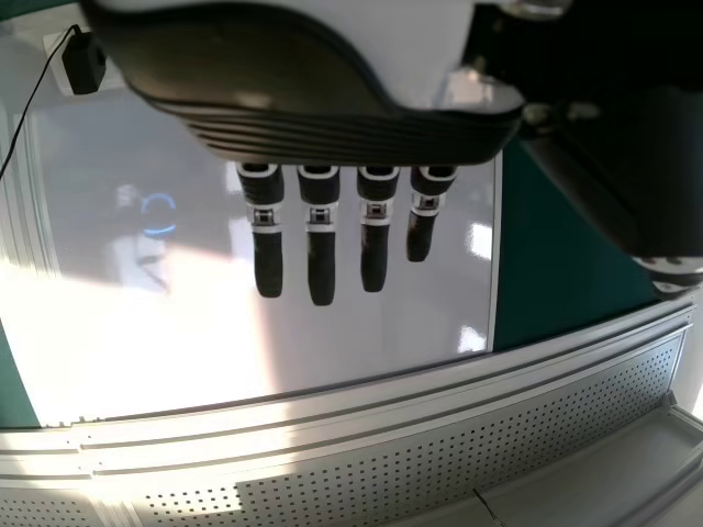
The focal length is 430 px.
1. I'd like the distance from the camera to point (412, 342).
588 mm
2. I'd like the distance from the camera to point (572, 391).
712 mm
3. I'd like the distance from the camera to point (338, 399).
568 mm
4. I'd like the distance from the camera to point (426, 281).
566 mm
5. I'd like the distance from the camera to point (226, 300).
502 mm
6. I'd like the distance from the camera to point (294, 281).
524 mm
